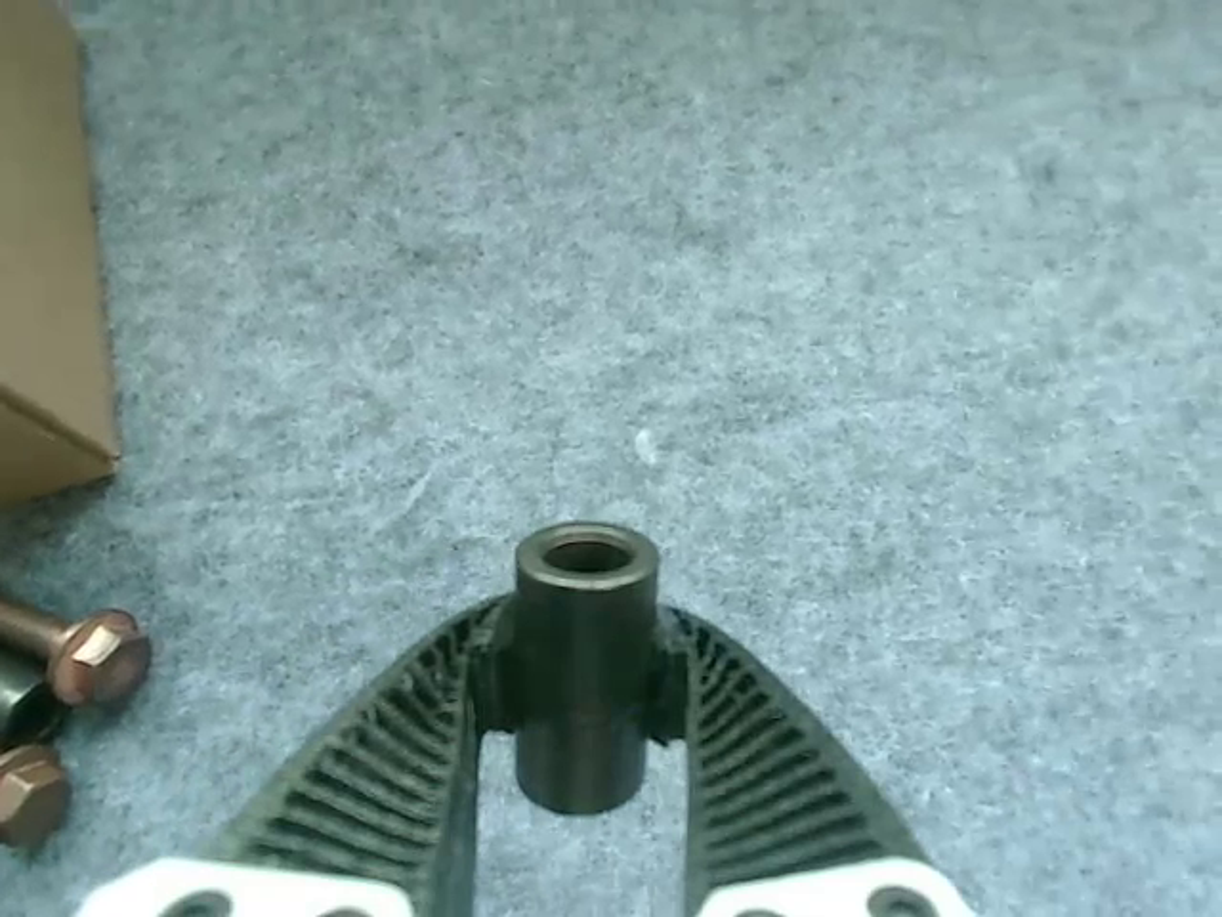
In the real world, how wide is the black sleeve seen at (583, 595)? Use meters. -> 0.018 m
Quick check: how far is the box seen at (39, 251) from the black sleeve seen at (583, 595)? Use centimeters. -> 17.3 cm
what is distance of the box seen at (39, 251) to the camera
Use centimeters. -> 19.8 cm
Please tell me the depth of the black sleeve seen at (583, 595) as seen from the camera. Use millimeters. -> 103 mm
